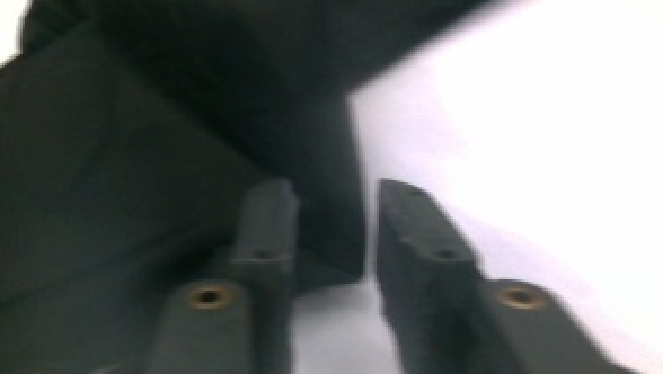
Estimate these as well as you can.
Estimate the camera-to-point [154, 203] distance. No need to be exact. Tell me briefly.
Point [154, 203] appears at a camera distance of 13 centimeters.
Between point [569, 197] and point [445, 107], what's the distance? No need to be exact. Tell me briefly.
Taking depth into account, point [569, 197] and point [445, 107] are 5 centimeters apart.
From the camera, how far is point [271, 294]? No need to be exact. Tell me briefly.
Point [271, 294] has a depth from the camera of 7 centimeters.
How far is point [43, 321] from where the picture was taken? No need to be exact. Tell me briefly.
Point [43, 321] has a depth from the camera of 11 centimeters.
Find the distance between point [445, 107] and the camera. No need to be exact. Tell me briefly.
Looking through the camera, point [445, 107] is about 17 centimeters away.
